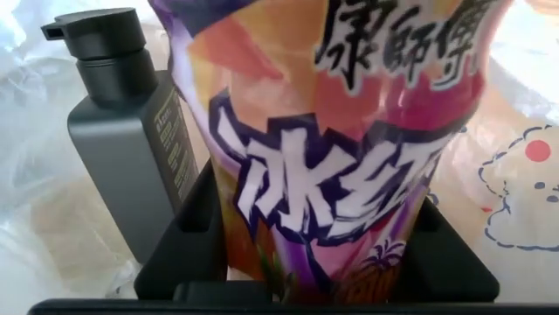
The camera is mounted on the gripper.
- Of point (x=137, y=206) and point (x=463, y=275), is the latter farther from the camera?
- no
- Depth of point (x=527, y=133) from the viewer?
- approximately 14.8 cm
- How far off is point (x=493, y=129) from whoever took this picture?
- approximately 16.3 cm
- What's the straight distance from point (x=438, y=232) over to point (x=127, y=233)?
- approximately 15.8 cm
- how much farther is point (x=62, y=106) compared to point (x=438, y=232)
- approximately 7.9 cm
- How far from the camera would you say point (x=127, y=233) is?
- approximately 16.6 cm
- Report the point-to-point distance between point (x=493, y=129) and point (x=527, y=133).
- approximately 1.7 cm
